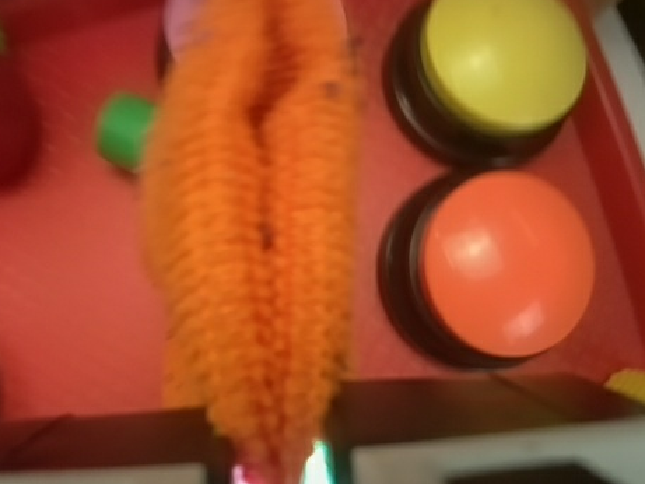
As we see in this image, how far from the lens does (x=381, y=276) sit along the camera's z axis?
0.202m

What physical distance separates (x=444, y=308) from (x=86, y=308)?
14.6 centimetres

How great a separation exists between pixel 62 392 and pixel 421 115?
192 millimetres

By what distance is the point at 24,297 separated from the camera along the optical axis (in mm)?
181

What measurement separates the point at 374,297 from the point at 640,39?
0.206 m

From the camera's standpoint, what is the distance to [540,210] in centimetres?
18.6

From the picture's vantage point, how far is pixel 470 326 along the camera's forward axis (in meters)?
0.178

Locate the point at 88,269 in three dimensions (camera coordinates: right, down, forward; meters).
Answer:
(-0.099, 0.011, 0.187)

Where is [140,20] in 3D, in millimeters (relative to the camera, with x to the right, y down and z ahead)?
(-83, -103, 210)

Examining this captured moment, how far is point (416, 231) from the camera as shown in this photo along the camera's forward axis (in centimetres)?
18.6

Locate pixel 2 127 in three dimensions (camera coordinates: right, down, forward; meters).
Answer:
(-0.127, -0.047, 0.172)

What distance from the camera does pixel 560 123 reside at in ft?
0.674

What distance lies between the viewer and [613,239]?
0.227 metres

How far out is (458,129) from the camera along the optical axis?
19.8cm

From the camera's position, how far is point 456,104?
0.621 feet

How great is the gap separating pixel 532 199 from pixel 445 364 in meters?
0.077

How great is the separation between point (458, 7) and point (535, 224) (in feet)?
0.297
